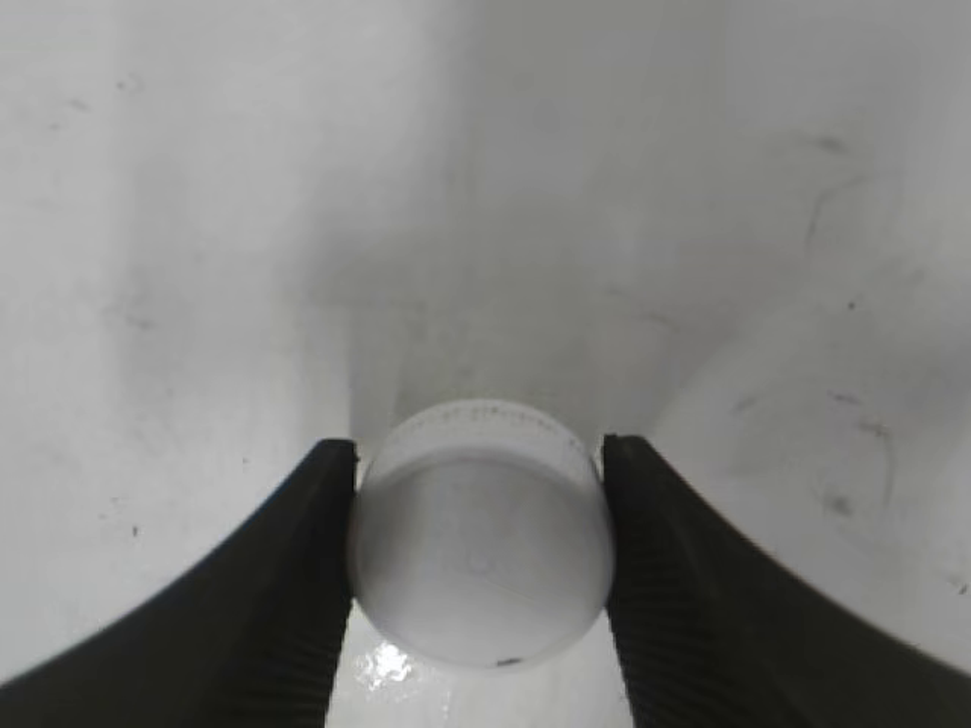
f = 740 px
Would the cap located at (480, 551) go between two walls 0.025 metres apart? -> No
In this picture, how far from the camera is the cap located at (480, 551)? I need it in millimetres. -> 103 millimetres
